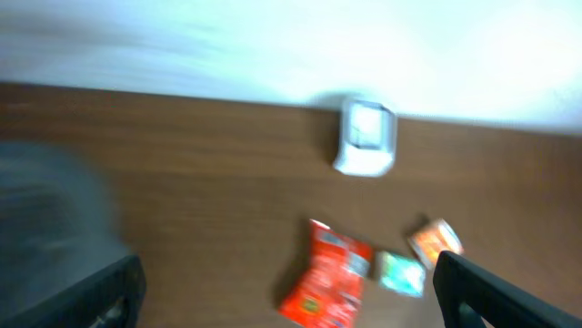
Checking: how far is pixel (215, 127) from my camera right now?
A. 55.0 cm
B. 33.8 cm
A. 55.0 cm
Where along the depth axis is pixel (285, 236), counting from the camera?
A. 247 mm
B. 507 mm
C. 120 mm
B. 507 mm
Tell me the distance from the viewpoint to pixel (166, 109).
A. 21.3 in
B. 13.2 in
A. 21.3 in
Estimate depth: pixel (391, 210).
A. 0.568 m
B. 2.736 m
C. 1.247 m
A. 0.568 m
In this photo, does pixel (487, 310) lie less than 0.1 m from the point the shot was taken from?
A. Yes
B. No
A. Yes
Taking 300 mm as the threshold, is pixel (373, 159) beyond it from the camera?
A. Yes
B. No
A. Yes
